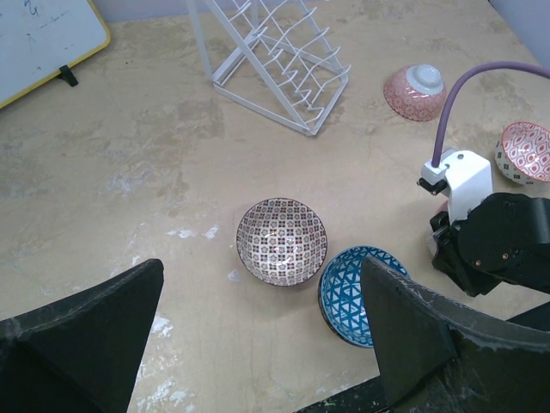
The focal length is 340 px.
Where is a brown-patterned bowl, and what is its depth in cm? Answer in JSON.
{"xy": [282, 241], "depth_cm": 47.2}
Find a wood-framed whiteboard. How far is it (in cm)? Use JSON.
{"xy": [43, 40], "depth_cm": 50.4}
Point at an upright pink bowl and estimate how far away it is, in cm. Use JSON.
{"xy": [524, 151], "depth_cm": 56.6}
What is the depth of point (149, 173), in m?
0.499
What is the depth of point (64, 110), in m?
0.525
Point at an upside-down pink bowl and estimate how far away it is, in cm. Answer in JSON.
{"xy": [414, 91], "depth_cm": 58.2}
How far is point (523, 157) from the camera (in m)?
0.563
